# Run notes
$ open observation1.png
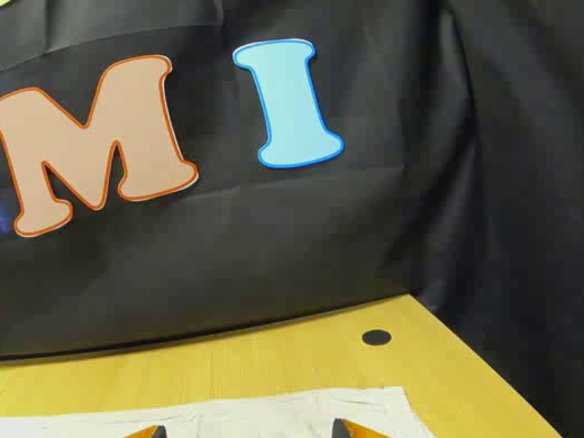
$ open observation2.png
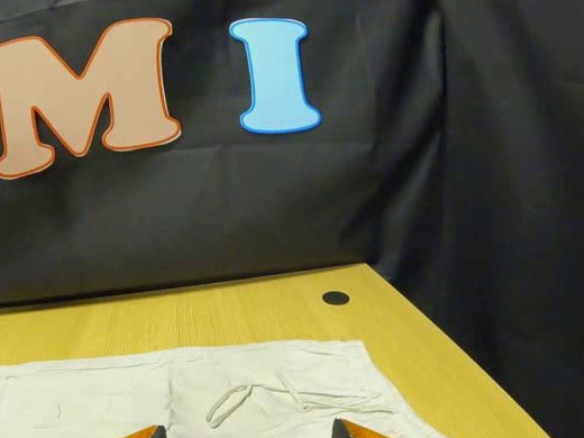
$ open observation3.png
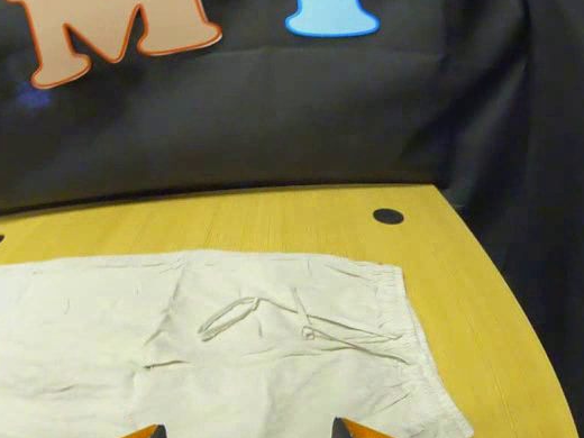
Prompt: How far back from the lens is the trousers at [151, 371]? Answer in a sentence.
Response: The distance from the camera to the trousers at [151, 371] is 334 mm.

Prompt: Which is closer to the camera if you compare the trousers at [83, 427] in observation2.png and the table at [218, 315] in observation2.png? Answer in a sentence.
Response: Of the trousers at [83, 427] in observation2.png and the table at [218, 315] in observation2.png, the shallower in depth is the trousers.

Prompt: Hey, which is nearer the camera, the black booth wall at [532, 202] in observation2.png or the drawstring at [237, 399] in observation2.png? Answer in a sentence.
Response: Of the drawstring at [237, 399] in observation2.png and the black booth wall at [532, 202] in observation2.png, the one nearer the lens is the drawstring.

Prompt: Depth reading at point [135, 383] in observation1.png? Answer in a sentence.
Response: In camera coordinates, point [135, 383] in observation1.png has a depth of 542 mm.

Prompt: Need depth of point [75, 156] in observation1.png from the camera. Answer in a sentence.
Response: The camera sees point [75, 156] in observation1.png at a depth of 554 mm.

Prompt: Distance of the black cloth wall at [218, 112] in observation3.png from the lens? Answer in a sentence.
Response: The distance from the camera to the black cloth wall at [218, 112] in observation3.png is 630 mm.

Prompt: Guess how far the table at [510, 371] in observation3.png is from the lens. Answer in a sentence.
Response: The z-distance from the camera to the table at [510, 371] in observation3.png is 321 mm.

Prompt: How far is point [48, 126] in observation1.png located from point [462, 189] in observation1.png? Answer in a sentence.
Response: The estimated distance from point [462, 189] in observation1.png to point [48, 126] in observation1.png is 886 mm.

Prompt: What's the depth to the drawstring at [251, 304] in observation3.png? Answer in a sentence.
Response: From where the picture was taken, the drawstring at [251, 304] in observation3.png is about 438 mm away.

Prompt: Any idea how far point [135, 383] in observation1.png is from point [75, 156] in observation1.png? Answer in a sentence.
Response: The distance from point [135, 383] in observation1.png to point [75, 156] in observation1.png is 482 mm.

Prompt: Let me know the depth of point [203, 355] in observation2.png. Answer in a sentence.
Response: The range from the camera to point [203, 355] in observation2.png is 510 mm.

